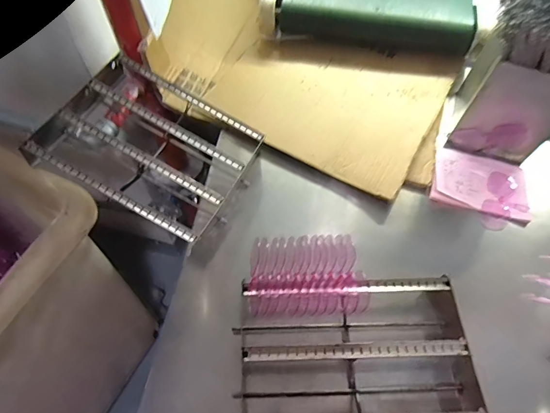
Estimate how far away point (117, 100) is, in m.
0.630
